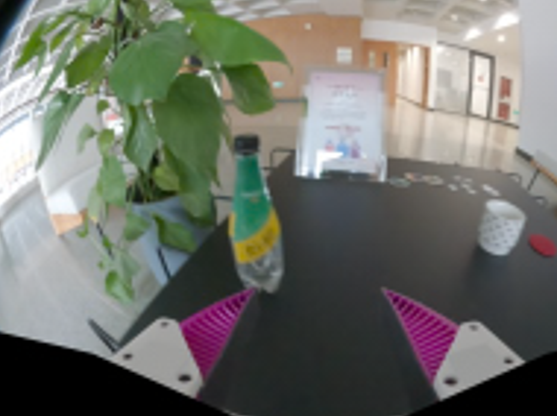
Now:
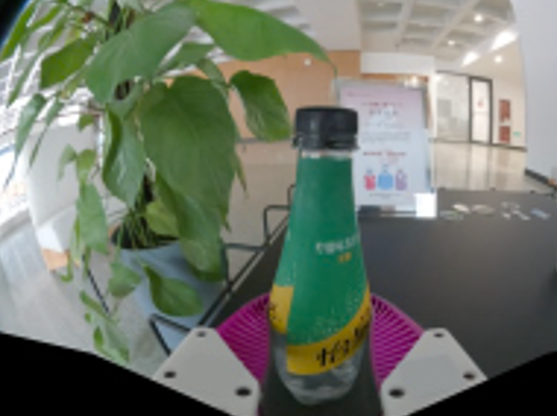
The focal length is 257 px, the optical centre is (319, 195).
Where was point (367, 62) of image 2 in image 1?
[368, 29]
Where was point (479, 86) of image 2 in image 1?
[481, 61]
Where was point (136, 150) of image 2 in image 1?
[149, 130]
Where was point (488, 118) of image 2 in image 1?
[487, 93]
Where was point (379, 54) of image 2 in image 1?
[381, 21]
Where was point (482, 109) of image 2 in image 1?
[482, 84]
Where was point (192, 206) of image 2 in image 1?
[189, 168]
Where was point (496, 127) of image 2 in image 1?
[496, 103]
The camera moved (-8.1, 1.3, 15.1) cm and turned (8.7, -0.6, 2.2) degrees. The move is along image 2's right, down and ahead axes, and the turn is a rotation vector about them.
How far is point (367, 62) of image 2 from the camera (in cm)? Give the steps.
Match in image 1: (368, 29)
Lens distortion: too large to triangulate
Depth ≈ 712.0 cm
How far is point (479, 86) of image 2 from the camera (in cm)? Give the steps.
Match in image 1: (481, 61)
Lens distortion: too large to triangulate
Depth ≈ 695.9 cm
